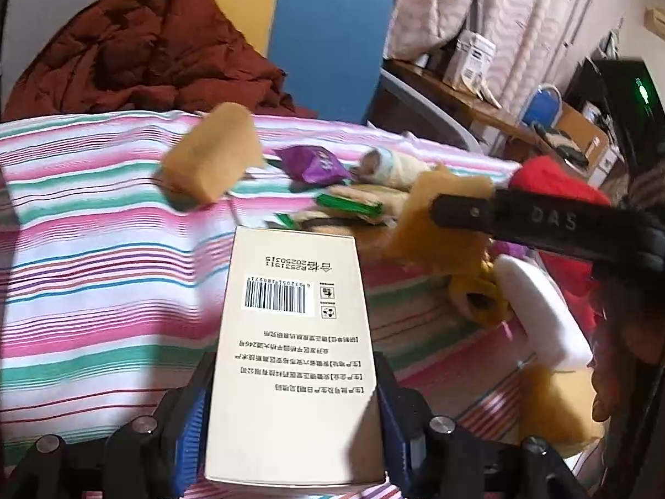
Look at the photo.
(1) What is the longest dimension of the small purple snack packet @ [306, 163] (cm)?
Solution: about 5.8 cm
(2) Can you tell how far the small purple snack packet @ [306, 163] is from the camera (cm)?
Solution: about 29.3 cm
